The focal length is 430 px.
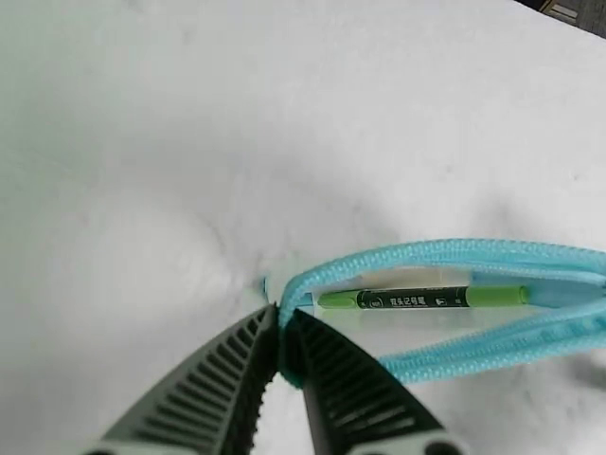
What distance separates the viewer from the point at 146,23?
328mm

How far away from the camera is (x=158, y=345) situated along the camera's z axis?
0.282 metres

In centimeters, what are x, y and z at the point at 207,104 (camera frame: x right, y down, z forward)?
(-7.2, -9.5, 32.2)

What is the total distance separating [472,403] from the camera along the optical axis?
0.945 feet

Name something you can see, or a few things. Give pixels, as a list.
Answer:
- green marker [421,299]

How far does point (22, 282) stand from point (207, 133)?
161 millimetres

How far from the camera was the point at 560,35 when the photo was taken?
1.136 feet

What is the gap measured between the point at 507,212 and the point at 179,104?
0.852 ft

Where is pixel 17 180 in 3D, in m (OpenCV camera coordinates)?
(-0.200, -0.035, 0.300)

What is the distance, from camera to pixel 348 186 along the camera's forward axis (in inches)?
12.60

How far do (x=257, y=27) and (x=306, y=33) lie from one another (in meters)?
0.038

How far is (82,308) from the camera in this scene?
11.18 inches

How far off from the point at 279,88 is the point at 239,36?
0.172ft

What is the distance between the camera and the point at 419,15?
13.45 inches

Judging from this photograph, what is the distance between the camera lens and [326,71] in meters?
0.331
